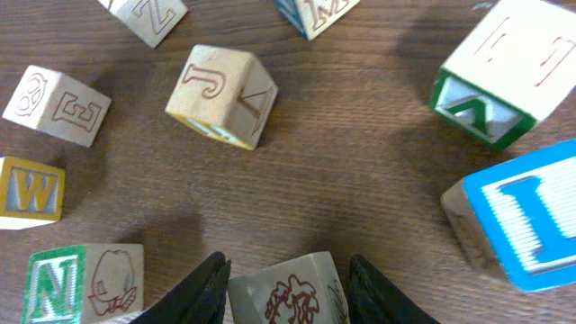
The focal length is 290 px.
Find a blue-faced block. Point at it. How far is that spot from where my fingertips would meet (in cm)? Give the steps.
Where the fingertips would meet: at (284, 268), depth: about 9.5 cm
Blue-faced block: at (508, 205), depth: about 7.2 cm
Forward = object depth - fingertip depth = 7.2 - 9.5 = -2.3 cm
Right of the fingertips: about 5.6 cm
Down from the fingertips: about -2.4 cm
Distance = sqrt(forward^2 + right^2 + down^2) = sqrt((-2.3)^2 + 5.6^2 + (-2.4)^2) = 6.5 cm
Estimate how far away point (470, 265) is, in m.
0.10
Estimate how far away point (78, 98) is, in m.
0.15
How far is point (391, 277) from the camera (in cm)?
10.4
